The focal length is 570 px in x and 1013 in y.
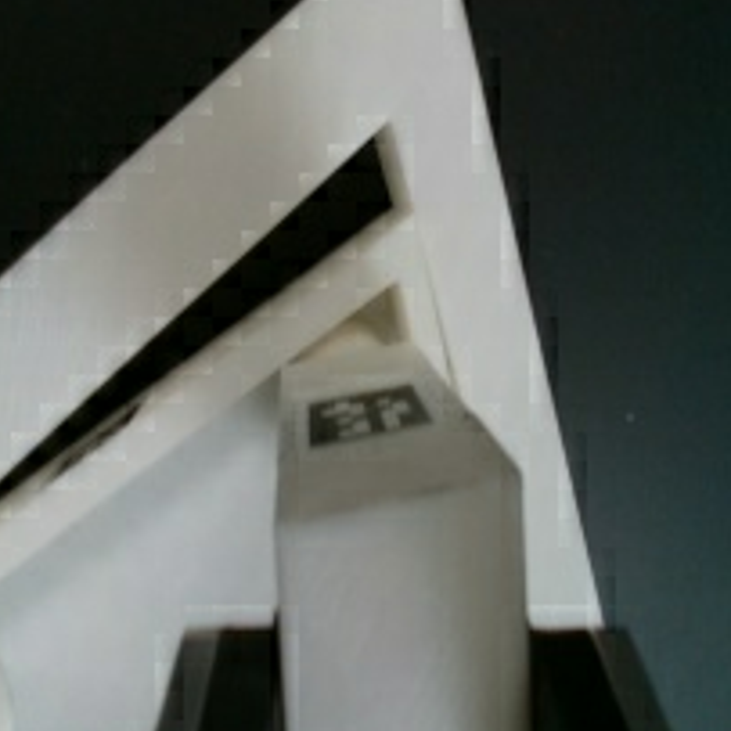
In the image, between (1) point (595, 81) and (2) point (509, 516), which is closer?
(2) point (509, 516)

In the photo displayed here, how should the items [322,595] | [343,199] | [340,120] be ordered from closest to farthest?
[322,595]
[340,120]
[343,199]

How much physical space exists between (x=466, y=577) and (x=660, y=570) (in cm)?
15.0

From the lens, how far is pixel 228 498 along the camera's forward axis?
6.31 inches

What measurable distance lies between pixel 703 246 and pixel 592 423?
0.045 meters

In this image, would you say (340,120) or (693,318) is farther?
(693,318)

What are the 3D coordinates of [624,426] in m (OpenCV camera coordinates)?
(0.082, 0.011, 0.180)

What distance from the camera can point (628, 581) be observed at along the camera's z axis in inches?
7.46

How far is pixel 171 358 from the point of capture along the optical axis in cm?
14.6

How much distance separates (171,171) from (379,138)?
47mm

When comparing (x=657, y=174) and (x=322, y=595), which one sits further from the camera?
(x=657, y=174)

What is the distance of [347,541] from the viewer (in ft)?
0.218

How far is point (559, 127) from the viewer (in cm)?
16.2

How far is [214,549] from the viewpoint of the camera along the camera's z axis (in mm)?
162

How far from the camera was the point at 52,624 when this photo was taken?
0.514 feet

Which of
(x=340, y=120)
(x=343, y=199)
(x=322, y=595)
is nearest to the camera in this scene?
(x=322, y=595)

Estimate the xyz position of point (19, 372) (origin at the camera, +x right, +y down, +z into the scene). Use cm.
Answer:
(-7.4, 0.1, 12.1)

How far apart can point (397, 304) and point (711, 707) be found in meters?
0.154

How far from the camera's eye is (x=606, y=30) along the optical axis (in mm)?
161

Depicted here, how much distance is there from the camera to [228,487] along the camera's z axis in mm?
160

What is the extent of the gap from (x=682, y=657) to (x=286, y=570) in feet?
0.600

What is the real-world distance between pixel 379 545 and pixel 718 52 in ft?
0.512

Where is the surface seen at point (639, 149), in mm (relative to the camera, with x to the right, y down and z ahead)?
(80, -36, 167)
